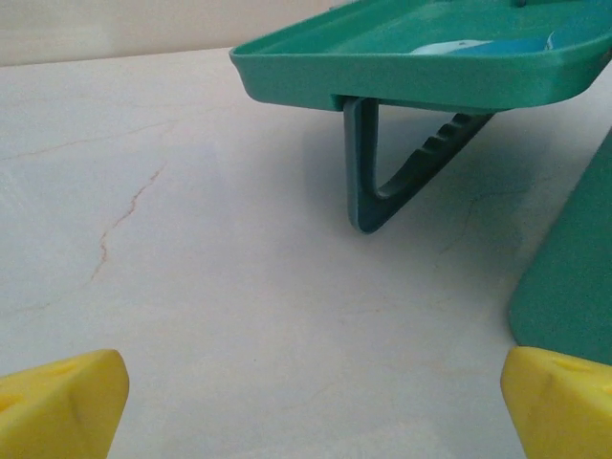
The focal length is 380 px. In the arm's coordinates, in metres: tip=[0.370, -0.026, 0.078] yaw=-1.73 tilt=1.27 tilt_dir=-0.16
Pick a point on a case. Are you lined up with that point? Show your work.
Case: pixel (574, 277)
Going straight down, the gripper lands at: (314, 448)
Error right in the picture ~ 0.087 m
Error up in the picture ~ 0.034 m
Picture right, in the arm's axes = (cos(yaw), sin(yaw)) = (cos(-1.73), sin(-1.73)) = (-0.159, -0.987)
Picture up, in the arm's axes = (-sin(yaw), cos(yaw)) = (0.987, -0.159)
Move = error right * picture right + error up * picture up = 0.087 * (-0.159, -0.987) + 0.034 * (0.987, -0.159) = (0.020, -0.091) m
Goal = tip + move = (0.370, -0.026) + (0.020, -0.091) = (0.390, -0.117) m
Length of the move = sqrt(0.020**2 + (-0.091)**2) = 0.093 m
Lined up (within 0.02 m)? 0.093 >= 0.02, so no
